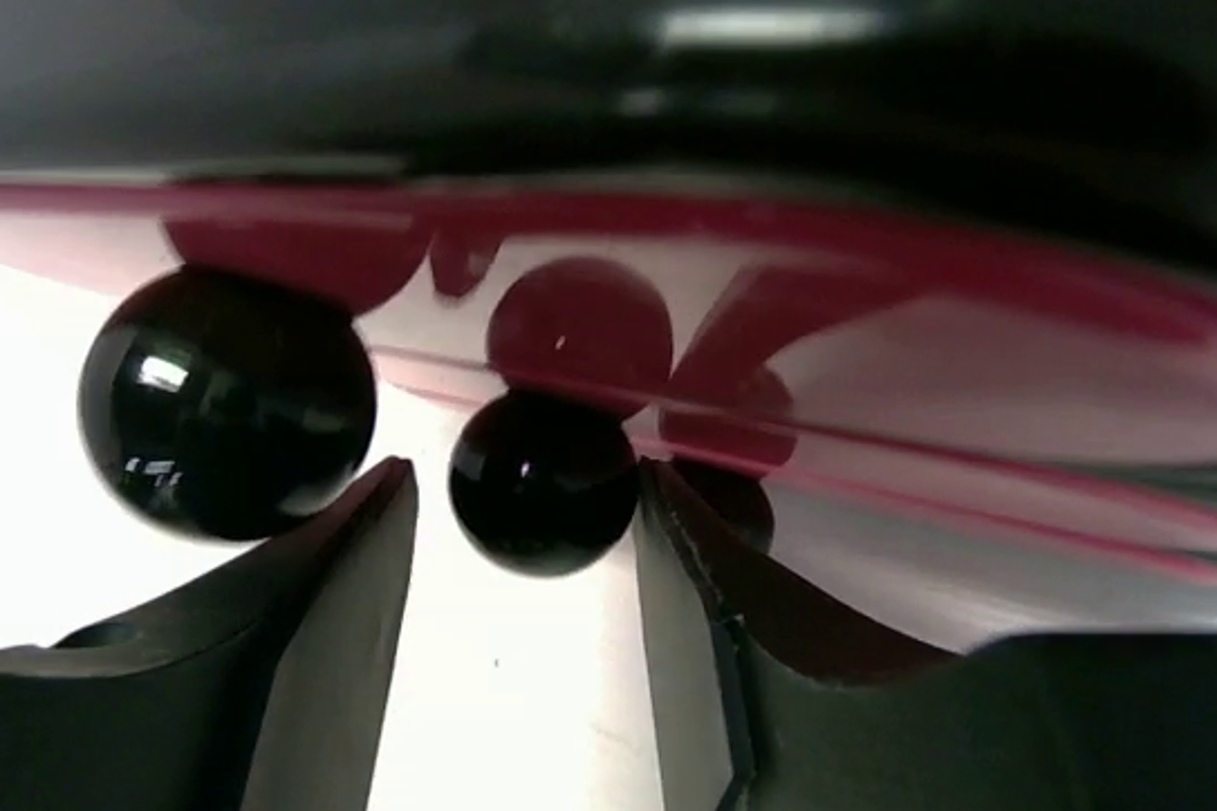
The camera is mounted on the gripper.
To fit around the black round knob located at (229,388), the fingers should spread 1 inch.
The black round knob located at (229,388) appears at a camera distance of 3 inches.
